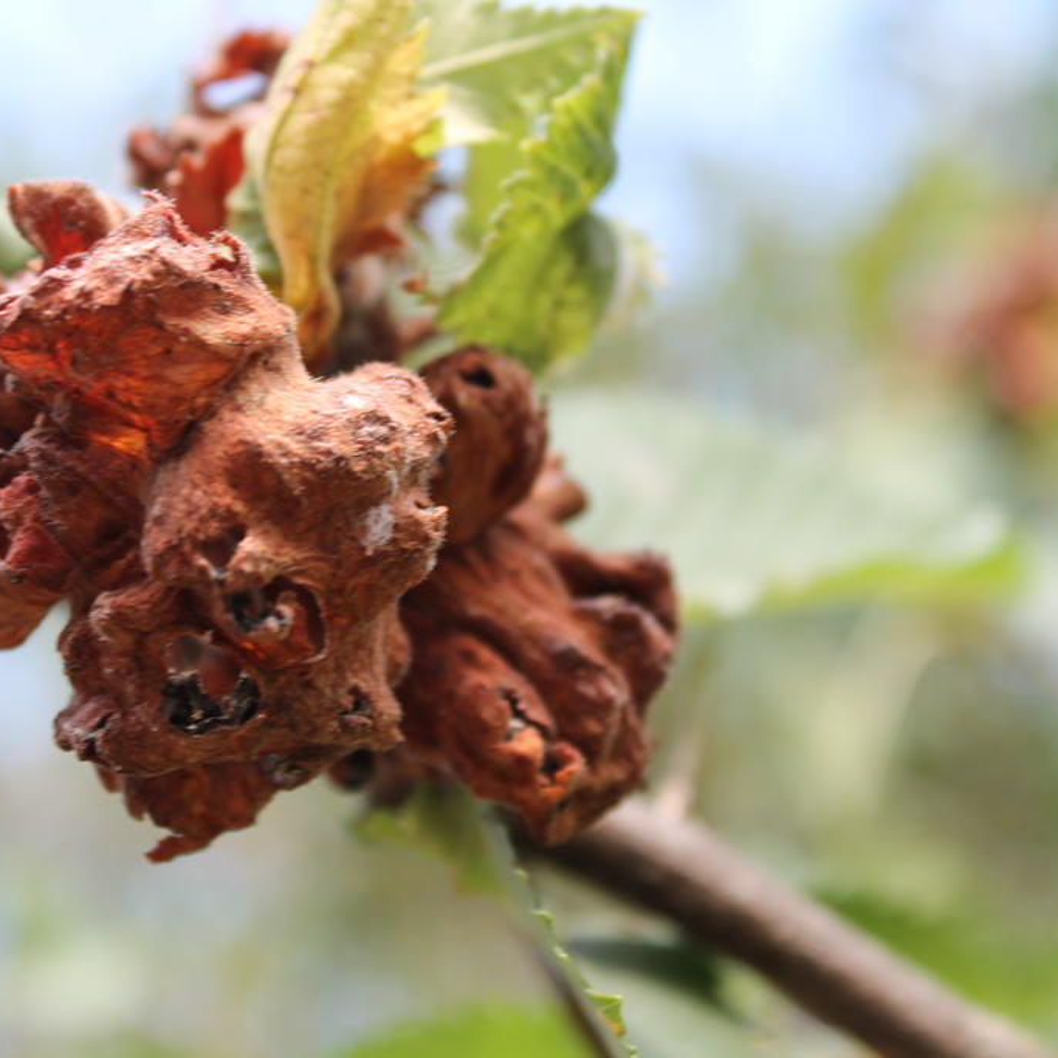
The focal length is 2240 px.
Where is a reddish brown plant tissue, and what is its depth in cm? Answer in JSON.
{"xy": [271, 538], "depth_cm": 10.1}
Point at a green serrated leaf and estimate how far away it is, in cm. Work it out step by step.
Position in the image: (764, 511)
Opposite edges: (558, 445), (1009, 578)
Apparent size = √((1009 - 558)² + (578 - 445)²) = 470 px
True size ≈ 3.8 cm
Depth = focal length · true size / apparent size = 2240 · 3.8 / 470 = 18.1 cm
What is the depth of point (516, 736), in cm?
11.6
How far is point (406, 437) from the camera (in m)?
0.102
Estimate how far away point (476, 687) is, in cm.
11.7
